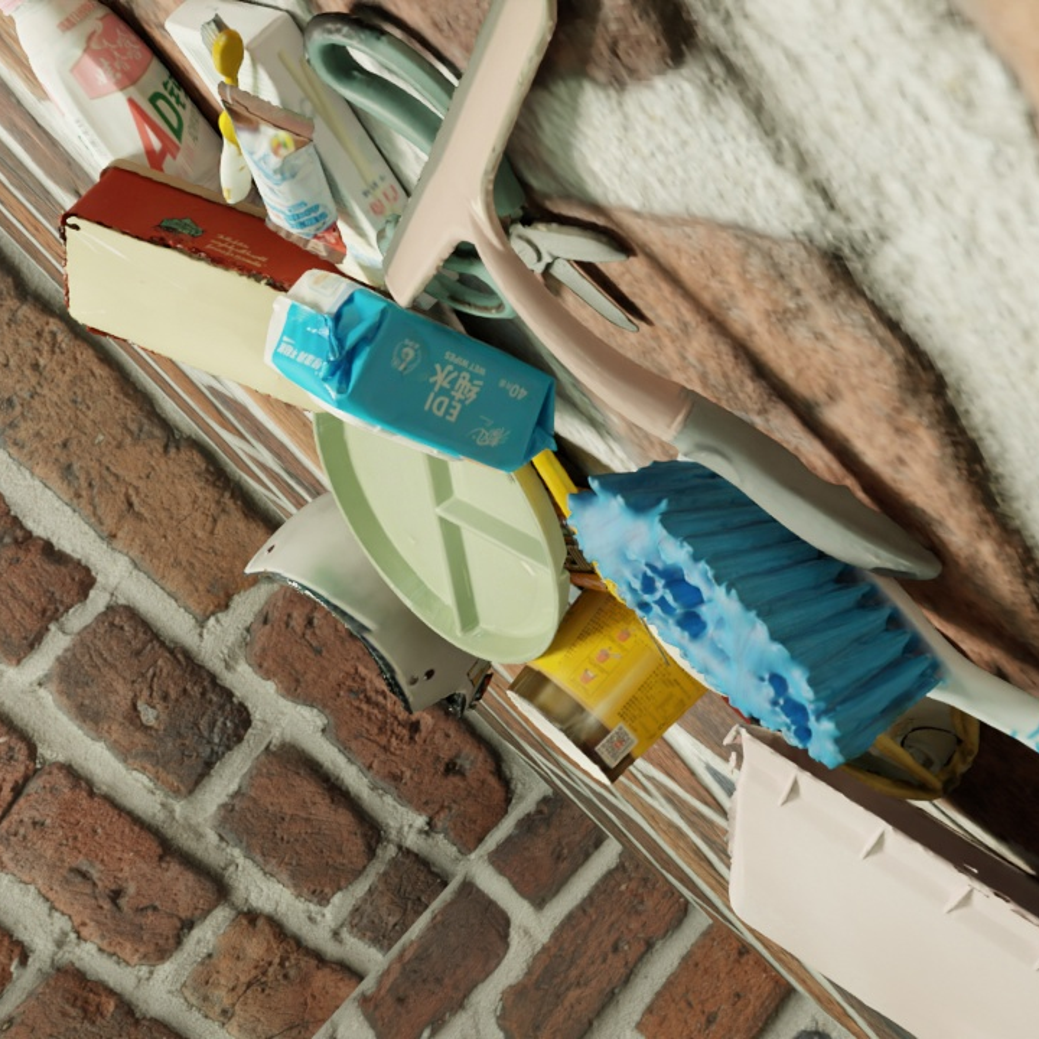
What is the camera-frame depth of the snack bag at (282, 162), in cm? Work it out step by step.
Edge pixels: (219, 85), (341, 262)
True span parallel to the image plane ≈ 9.5 cm
Span in pixels = √((341 − 219)² + (262 − 85)²) = 215 px
Focal length ≈ 1320 px
Distance = focal length × true span ÷ span in pixels = 1320 × 9.5 ÷ 215 = 58.3 cm
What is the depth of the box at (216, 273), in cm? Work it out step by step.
Edge pixels: (68, 309), (320, 404)
True span parallel to the image plane ≈ 15.0 cm
Span in pixels = √((320 − 68)² + (404 − 309)²) = 269 px
Distance = focal length × true span ÷ span in pixels = 1320 × 15.0 ÷ 269 = 73.6 cm
